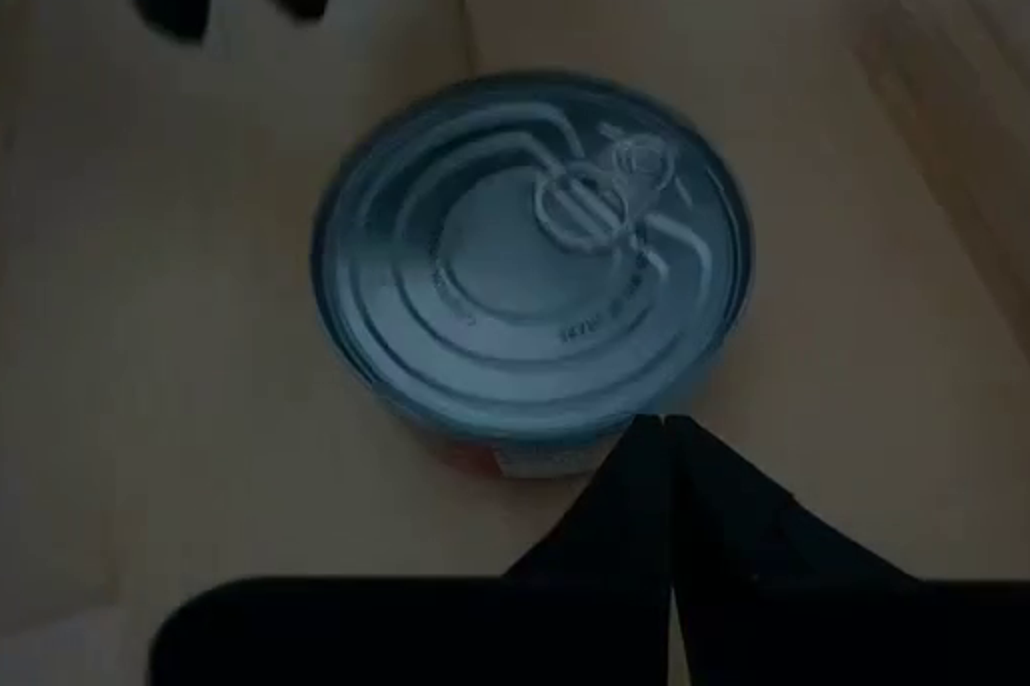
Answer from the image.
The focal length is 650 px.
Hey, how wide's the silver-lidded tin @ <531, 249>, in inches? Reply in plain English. Side to side, the width of the silver-lidded tin @ <531, 249> is about 3.1 in.
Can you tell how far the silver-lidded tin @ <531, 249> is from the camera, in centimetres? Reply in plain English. The silver-lidded tin @ <531, 249> is at a depth of 12.3 cm.
